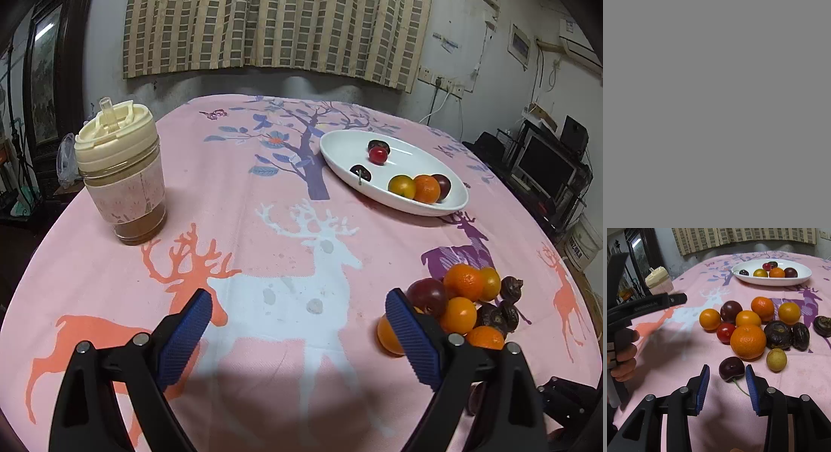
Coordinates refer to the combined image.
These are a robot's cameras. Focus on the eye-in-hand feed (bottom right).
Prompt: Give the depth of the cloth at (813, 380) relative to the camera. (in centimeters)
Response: About 10.6 cm.

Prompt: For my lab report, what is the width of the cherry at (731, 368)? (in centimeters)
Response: About 3.0 cm.

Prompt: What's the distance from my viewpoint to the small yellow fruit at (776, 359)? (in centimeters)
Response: About 11.9 cm.

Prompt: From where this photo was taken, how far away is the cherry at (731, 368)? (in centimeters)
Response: About 12.5 cm.

